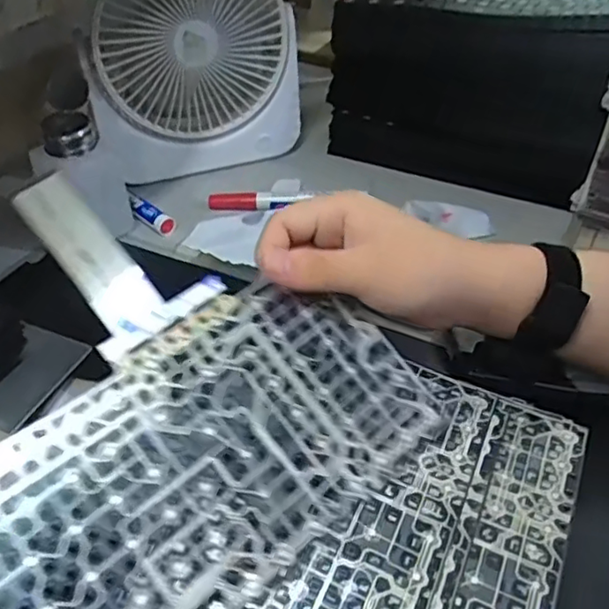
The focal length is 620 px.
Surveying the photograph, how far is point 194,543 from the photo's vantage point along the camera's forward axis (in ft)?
0.884

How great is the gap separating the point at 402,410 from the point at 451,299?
6.5cm

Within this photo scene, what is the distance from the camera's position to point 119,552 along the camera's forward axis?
10.19 inches

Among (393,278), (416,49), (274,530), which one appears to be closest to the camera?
(274,530)

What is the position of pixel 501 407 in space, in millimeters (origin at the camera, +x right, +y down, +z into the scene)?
(110, 57, 346)

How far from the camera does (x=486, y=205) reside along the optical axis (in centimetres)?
59.3

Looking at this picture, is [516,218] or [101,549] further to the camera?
[516,218]

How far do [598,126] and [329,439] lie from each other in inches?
14.12

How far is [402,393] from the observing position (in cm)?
33.0

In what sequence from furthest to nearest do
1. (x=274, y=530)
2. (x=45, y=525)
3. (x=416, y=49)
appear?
(x=416, y=49), (x=274, y=530), (x=45, y=525)

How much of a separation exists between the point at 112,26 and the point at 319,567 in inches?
16.95

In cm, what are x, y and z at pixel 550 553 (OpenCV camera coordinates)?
(11.3, 11.4, 28.7)

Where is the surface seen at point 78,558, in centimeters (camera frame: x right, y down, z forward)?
(-9.0, 10.1, 25.3)

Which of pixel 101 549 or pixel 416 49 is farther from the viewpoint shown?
pixel 416 49

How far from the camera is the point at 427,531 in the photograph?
0.293 metres

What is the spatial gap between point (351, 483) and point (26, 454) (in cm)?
14.6

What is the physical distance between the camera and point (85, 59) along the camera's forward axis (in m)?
0.504

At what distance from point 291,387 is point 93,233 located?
0.129 meters

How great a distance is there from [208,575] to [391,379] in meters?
0.131

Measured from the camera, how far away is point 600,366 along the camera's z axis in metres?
0.369

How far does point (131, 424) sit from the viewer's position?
0.936 feet

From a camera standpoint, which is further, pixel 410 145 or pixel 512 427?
pixel 410 145

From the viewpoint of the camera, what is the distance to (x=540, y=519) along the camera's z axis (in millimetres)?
299
